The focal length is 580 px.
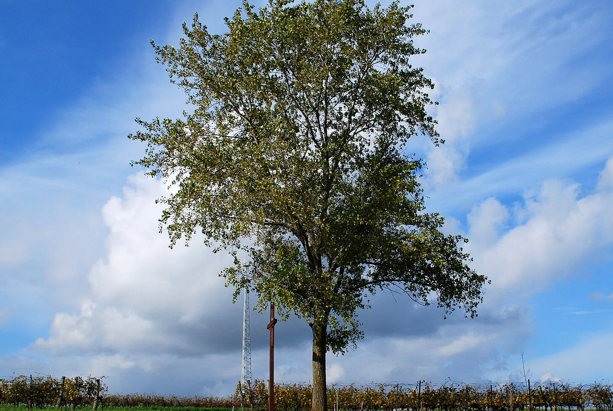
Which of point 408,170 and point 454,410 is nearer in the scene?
point 408,170

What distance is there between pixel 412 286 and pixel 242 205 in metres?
8.08

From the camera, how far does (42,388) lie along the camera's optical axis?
32.1m

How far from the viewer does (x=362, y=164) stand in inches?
965

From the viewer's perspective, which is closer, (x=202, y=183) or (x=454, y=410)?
(x=202, y=183)

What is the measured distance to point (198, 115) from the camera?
25247 millimetres

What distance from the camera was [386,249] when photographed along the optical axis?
23.0 meters

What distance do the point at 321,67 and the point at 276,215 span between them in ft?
21.3

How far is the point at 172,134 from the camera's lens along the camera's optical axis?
2498cm

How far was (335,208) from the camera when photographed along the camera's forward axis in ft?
75.1

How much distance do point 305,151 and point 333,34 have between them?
4.97 metres

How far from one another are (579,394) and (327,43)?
26.8 meters

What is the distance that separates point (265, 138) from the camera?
23.6m

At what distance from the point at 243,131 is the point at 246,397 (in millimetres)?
17153

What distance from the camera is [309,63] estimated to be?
2461 cm

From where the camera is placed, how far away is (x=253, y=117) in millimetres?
24835

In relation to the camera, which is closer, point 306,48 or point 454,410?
point 306,48

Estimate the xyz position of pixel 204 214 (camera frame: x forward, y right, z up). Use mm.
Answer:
(23795, -4145, -348)

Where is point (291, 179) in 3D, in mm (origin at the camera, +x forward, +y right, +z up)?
(23075, -606, 1051)

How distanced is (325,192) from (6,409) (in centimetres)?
1632

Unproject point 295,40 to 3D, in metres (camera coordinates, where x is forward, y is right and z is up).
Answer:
(24.24, -0.46, 6.85)
